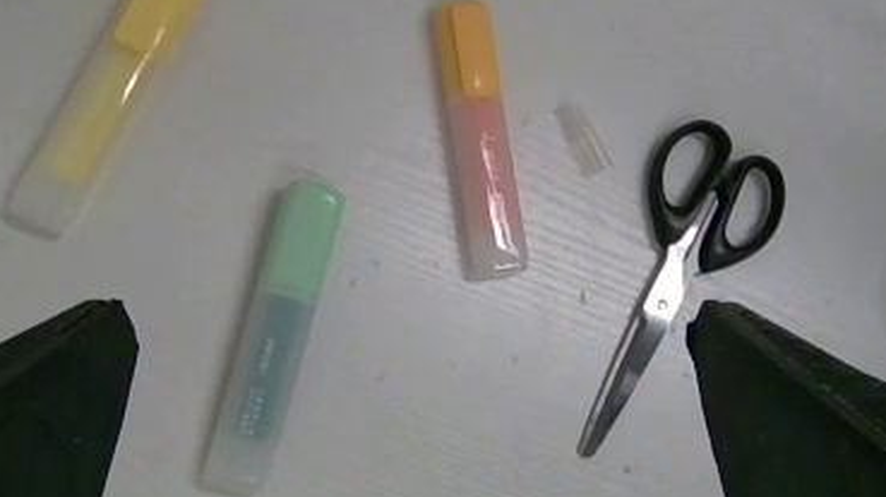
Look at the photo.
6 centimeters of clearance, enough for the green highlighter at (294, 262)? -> Yes
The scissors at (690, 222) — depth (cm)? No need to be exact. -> Approximately 41 centimeters
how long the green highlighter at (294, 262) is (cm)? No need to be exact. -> Approximately 12 centimeters
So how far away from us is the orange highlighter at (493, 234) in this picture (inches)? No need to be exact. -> Approximately 15 inches
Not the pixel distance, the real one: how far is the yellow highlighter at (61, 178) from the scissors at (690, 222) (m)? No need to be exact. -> Approximately 0.26 meters
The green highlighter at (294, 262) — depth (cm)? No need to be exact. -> Approximately 35 centimeters
